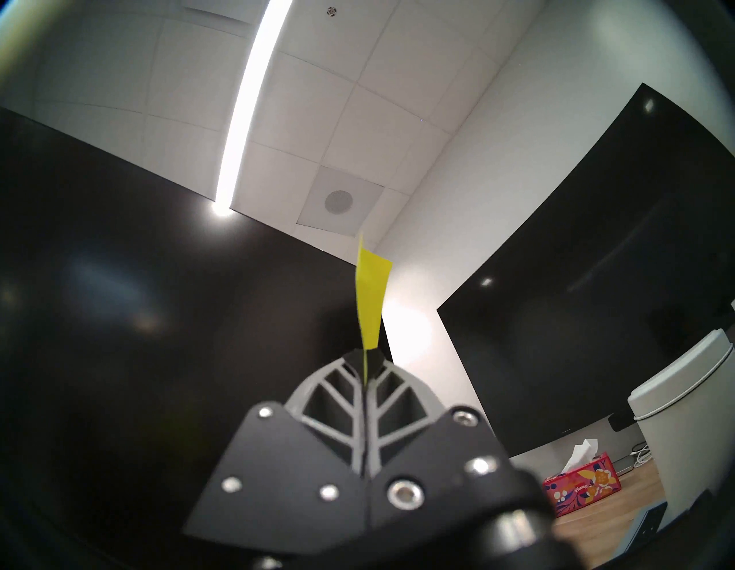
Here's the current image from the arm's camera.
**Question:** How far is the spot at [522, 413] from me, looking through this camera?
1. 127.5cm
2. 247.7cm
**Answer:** 1

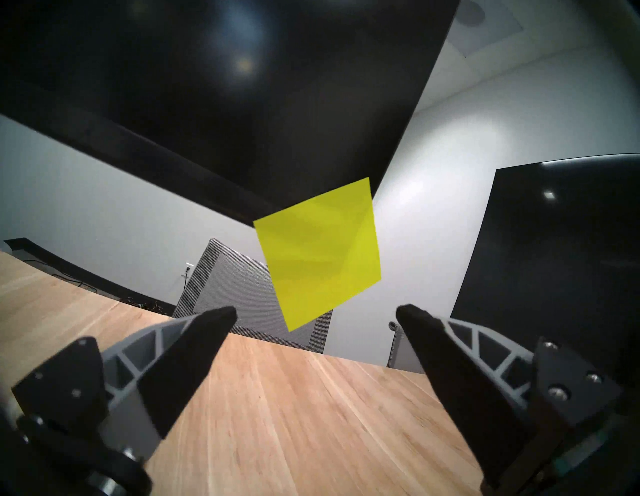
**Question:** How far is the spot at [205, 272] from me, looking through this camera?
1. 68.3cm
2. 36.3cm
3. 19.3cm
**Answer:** 1

